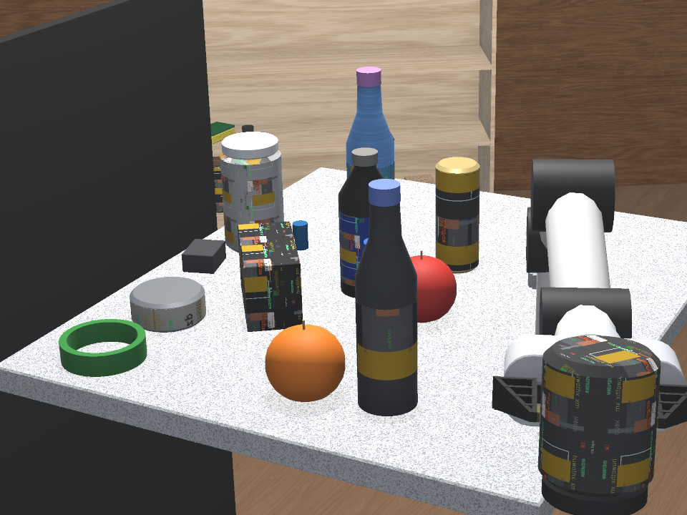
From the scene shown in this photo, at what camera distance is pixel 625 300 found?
1.112 meters

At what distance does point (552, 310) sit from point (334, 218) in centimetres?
78.0

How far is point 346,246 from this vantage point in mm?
1603

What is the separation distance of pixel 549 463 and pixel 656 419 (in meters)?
0.076

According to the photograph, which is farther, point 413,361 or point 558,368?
point 413,361

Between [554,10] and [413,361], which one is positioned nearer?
[413,361]

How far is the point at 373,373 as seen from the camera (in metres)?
1.343

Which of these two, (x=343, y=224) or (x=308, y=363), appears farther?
(x=343, y=224)

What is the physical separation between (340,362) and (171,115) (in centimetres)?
79.2

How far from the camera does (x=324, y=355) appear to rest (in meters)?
1.353

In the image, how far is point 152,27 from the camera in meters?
1.972

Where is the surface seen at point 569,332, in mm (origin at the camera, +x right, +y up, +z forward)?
(171, -57, 1043)

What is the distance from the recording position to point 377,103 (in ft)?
5.527

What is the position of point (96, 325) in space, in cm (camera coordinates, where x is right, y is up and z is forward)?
(-27.1, -7.5, 151.9)

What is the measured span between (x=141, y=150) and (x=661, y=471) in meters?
1.473

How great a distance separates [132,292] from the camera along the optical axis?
5.141 feet

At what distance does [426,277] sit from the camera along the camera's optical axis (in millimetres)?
1514
